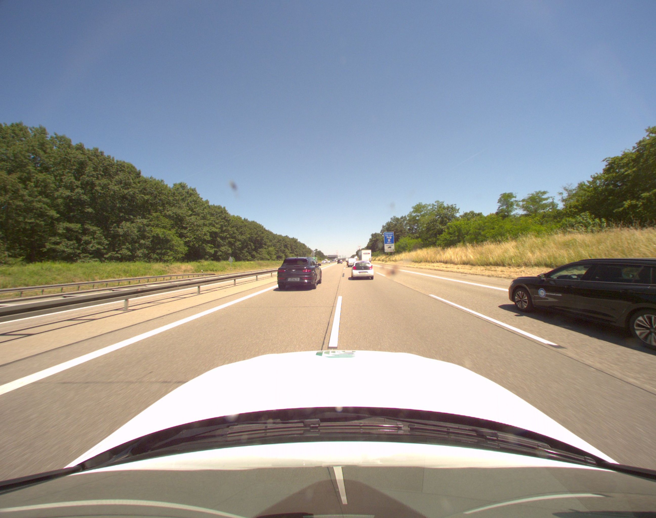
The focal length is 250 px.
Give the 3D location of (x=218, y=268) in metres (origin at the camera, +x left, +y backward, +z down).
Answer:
(24.80, -53.19, 2.33)

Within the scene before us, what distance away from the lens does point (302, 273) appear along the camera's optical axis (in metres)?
10.4

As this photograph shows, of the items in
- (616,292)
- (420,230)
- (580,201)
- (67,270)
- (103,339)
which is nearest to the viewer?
(616,292)

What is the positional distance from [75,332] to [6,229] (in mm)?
43339

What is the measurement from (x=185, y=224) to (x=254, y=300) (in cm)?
6231

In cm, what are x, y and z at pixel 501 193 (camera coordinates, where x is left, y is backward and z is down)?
(-2636, -3818, -989)

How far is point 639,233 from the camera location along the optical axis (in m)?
12.6

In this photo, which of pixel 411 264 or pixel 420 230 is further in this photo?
pixel 420 230

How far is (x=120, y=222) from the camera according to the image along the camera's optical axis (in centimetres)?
4896

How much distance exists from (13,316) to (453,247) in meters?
36.0

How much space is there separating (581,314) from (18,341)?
38.1 ft

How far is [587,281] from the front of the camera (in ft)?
16.5

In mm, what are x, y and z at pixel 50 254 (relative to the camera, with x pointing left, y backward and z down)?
(45872, -39896, -424)

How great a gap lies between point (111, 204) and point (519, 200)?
63.4m

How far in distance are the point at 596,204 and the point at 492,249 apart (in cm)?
813

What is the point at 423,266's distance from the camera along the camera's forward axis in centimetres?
3627

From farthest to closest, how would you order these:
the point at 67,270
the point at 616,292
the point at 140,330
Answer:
the point at 67,270, the point at 140,330, the point at 616,292

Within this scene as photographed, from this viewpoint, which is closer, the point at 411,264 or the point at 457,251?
the point at 457,251

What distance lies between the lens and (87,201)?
36559 millimetres

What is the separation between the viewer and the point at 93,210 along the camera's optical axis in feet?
122

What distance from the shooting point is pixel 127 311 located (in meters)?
7.88

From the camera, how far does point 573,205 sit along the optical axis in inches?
875

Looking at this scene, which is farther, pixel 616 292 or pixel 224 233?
pixel 224 233
